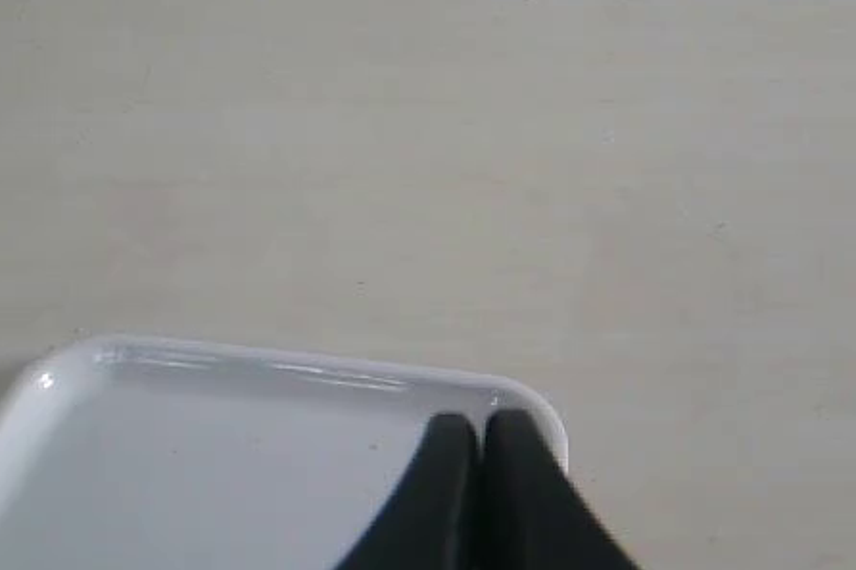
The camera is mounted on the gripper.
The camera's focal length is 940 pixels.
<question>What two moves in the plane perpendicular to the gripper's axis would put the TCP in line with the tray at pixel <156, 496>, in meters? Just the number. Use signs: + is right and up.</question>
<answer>-0.106, -0.121</answer>
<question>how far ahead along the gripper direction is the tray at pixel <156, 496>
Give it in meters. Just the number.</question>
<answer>0.163</answer>
